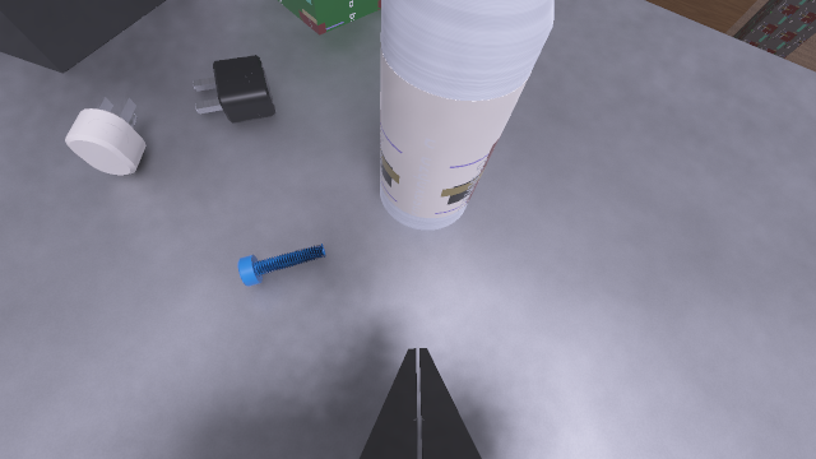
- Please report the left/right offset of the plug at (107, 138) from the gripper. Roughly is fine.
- 16 cm left
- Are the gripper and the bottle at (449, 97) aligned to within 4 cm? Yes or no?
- no
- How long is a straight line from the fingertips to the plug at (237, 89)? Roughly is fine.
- 20 cm
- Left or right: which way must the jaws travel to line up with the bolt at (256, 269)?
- left
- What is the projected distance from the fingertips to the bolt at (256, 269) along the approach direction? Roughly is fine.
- 6 cm
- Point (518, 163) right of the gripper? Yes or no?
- yes
